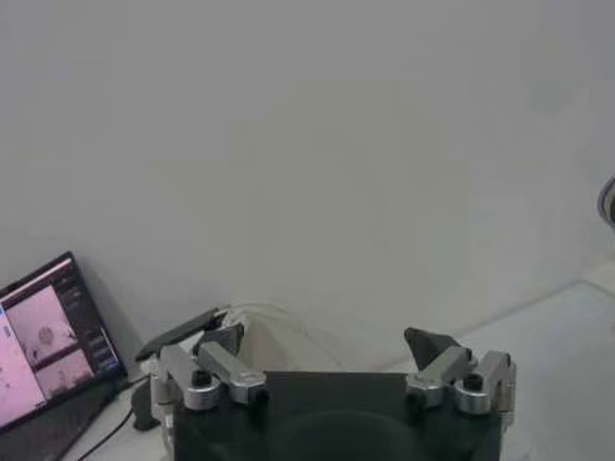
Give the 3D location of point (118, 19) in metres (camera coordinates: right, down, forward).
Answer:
(-0.297, -0.331, 0.644)

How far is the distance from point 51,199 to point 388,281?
60.9cm

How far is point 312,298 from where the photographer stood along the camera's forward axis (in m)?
0.718

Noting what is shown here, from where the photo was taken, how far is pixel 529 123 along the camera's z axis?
60.8cm

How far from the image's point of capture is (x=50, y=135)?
703 mm

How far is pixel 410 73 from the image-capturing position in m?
0.611

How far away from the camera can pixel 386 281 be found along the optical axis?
2.278ft

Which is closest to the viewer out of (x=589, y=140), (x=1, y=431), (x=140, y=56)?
(x=589, y=140)

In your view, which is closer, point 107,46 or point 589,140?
point 589,140

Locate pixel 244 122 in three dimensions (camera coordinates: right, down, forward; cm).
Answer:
(-10.0, -17.3, 65.9)

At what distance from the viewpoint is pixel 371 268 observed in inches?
27.28

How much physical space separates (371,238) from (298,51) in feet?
1.024

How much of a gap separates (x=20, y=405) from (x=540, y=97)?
1051mm

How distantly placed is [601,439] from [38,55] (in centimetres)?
93.5

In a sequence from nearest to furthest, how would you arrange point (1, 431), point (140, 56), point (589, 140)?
point (589, 140) → point (140, 56) → point (1, 431)

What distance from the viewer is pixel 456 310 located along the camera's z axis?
0.691 m

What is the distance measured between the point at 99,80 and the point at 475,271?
0.689 meters

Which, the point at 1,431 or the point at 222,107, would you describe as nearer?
the point at 222,107

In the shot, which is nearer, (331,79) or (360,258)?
(331,79)

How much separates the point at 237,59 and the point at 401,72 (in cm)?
25.1

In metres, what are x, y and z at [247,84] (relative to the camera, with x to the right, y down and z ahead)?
(-0.094, -0.228, 0.645)

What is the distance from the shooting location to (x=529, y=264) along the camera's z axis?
0.660 meters

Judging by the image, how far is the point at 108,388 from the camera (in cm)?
70.7
